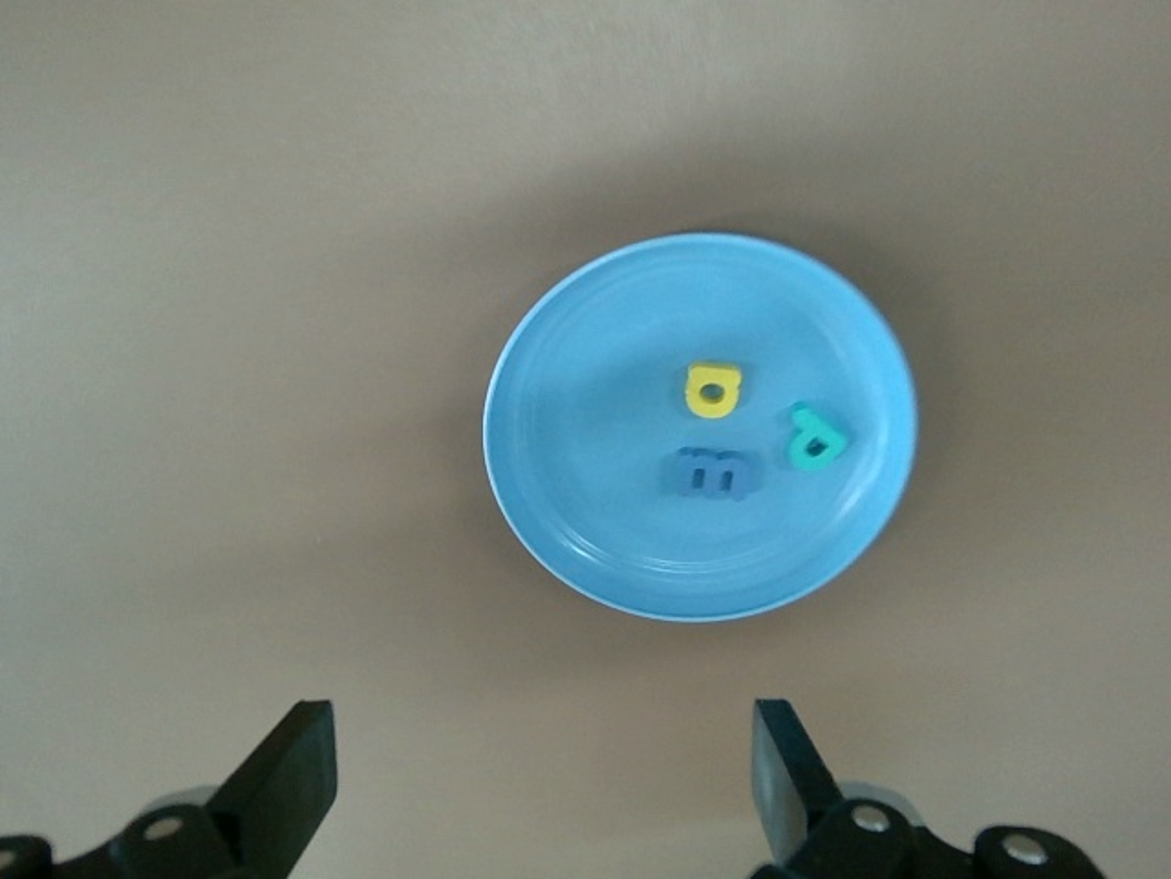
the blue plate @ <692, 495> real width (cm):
19.4
